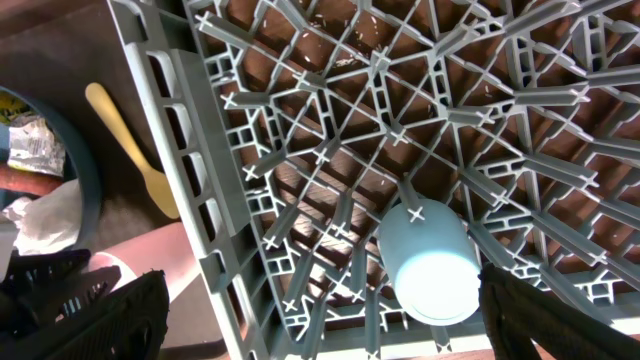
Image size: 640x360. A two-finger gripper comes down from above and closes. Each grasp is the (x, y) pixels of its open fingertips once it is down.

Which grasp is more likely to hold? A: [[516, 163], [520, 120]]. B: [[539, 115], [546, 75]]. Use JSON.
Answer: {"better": "B", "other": "misses"}

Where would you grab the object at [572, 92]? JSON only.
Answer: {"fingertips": [[537, 119], [538, 73]]}

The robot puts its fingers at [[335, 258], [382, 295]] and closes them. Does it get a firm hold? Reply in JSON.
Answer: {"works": true}

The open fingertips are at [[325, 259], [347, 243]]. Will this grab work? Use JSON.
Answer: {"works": false, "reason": "misses"}

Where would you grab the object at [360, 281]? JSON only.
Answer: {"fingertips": [[347, 282], [369, 265]]}

